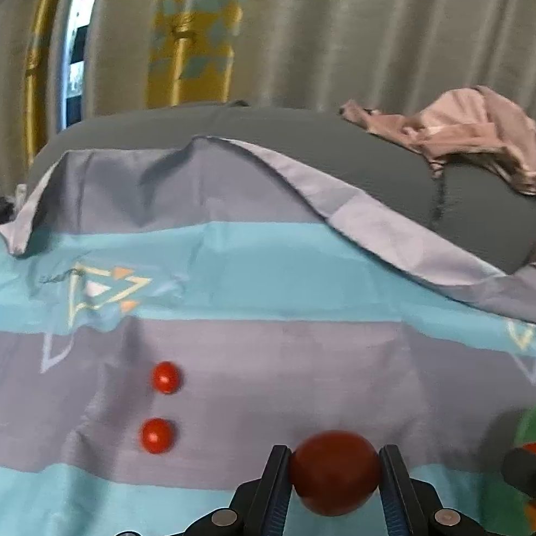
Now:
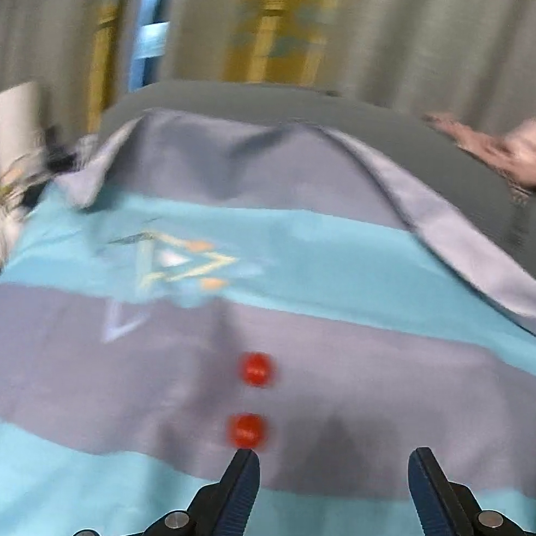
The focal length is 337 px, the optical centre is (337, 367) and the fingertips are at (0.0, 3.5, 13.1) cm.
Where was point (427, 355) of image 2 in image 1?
[339, 340]
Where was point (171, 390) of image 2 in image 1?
[87, 406]
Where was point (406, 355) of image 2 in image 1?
[317, 343]
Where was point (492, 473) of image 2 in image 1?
[409, 450]
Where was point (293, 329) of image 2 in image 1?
[201, 336]
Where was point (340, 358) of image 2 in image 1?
[249, 356]
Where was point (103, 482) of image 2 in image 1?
[38, 495]
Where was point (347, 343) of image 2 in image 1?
[256, 340]
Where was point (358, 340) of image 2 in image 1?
[267, 336]
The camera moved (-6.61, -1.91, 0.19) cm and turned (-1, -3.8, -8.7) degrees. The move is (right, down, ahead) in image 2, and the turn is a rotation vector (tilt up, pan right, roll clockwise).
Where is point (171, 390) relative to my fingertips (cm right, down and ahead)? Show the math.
In image 1: (87, 406)
Lens distortion: too large to triangulate
Depth ≈ 22.8 cm
Right of the camera ≈ -12.4 cm
Down from the camera ≈ 1.7 cm
Offset = (right, down, depth) - fingertips = (-12.4, 1.7, 22.8) - (0.0, 3.5, 13.1) = (-12.4, -1.8, 9.7) cm
Between the fingers? no
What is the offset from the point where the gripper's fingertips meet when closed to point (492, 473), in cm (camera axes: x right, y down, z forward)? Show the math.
In image 1: (409, 450)
Lens distortion: too large to triangulate
Depth ≈ 25.5 cm
Right of the camera ≈ 13.1 cm
Down from the camera ≈ 9.0 cm
Offset = (right, down, depth) - fingertips = (13.1, 9.0, 25.5) - (0.0, 3.5, 13.1) = (13.1, 5.5, 12.4) cm
Between the fingers? no
